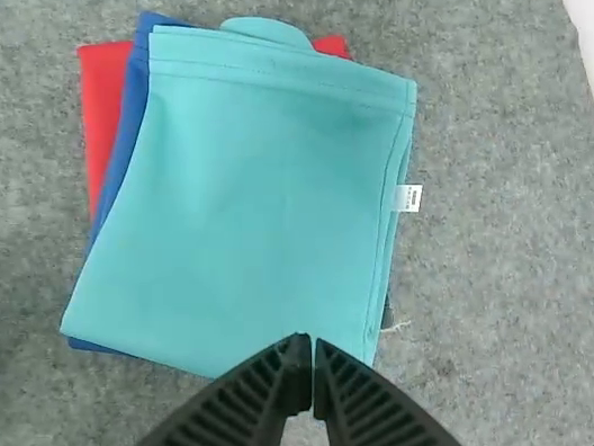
Query: check: width of the teal shirt < 30 cm? (Y/N)
Result: Y
Query: how far away is the teal shirt from the camera in this shot
No need to be exact.
Result: approx. 24 cm
